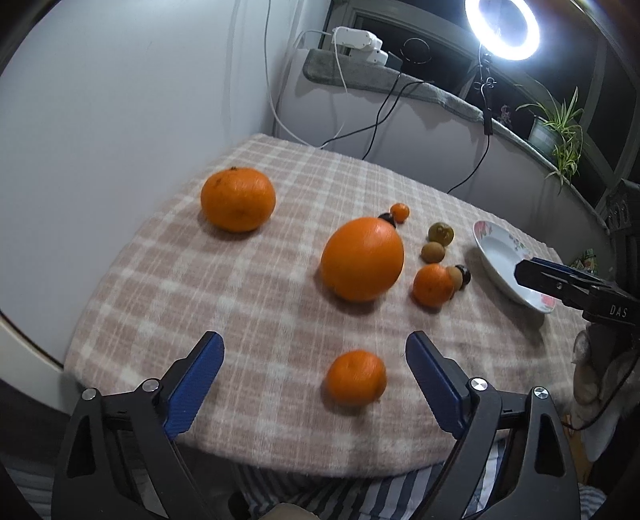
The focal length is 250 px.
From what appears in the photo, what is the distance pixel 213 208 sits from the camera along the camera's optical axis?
0.658 feet

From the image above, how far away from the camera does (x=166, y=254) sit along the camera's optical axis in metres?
0.19

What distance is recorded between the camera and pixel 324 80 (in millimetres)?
436

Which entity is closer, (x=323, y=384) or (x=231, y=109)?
(x=323, y=384)

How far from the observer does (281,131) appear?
0.55 m

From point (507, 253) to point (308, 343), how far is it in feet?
1.17

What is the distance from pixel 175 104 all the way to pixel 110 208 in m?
0.13

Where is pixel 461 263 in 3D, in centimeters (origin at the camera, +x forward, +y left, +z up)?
(28.1, -19.1, 0.4)

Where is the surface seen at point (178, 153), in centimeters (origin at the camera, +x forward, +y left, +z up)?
(23.4, 16.0, 13.1)

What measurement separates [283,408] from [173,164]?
0.881 ft

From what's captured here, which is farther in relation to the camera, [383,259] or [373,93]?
[373,93]

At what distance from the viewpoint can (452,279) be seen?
19.9 cm

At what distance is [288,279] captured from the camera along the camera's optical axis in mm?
203

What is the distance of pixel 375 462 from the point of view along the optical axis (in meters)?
0.12

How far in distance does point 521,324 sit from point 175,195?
0.46 m

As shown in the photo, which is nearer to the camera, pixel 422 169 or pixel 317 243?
pixel 317 243

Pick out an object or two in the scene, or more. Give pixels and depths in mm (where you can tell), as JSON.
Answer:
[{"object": "large orange", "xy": [362, 259], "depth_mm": 170}, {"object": "tablecloth", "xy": [239, 303], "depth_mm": 177}, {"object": "small tangerine", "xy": [355, 378], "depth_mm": 128}, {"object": "dark fruit", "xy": [387, 218]}]

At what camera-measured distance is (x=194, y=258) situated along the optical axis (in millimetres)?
196
